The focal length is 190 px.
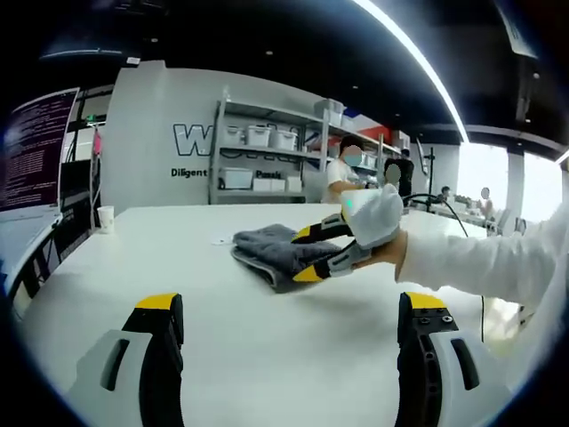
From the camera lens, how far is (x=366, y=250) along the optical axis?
253mm

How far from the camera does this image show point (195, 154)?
234.0 cm

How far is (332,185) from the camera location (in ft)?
5.278

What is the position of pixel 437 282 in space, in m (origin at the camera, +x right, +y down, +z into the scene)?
(0.231, 0.107, 0.209)

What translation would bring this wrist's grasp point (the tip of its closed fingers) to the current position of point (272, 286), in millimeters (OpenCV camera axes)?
(-27, 85, 207)

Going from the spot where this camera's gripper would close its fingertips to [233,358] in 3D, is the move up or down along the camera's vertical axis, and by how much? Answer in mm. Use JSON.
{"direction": "down", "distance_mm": 117}

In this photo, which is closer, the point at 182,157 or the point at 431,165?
the point at 431,165

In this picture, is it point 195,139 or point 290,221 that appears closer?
point 290,221

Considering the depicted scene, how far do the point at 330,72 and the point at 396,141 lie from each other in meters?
3.164

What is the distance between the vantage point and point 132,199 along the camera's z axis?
1.932 metres

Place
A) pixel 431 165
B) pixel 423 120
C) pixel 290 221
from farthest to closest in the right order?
pixel 423 120 > pixel 431 165 > pixel 290 221

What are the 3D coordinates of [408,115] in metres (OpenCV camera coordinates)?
(2.977, -2.426, 3.512)

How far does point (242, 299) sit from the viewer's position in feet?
0.923

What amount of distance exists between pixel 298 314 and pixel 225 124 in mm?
2782

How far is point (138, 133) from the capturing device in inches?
70.09

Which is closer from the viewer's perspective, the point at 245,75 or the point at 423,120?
the point at 245,75

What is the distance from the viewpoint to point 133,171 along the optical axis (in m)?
1.870

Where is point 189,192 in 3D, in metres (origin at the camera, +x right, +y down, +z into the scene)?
(-1.402, -0.290, 2.409)

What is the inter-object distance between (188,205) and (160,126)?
1226mm

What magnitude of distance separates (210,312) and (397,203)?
0.294 meters

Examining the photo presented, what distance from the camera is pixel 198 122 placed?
2252mm

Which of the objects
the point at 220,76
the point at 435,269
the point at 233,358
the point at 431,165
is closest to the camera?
the point at 233,358

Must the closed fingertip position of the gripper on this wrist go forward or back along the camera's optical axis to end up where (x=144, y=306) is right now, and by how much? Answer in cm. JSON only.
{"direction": "back", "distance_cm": 4.8}

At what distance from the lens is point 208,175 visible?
2.505 meters

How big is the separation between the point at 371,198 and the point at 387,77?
3518 millimetres

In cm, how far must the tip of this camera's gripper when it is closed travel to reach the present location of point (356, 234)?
13.4

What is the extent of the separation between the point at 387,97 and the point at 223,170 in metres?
3.472
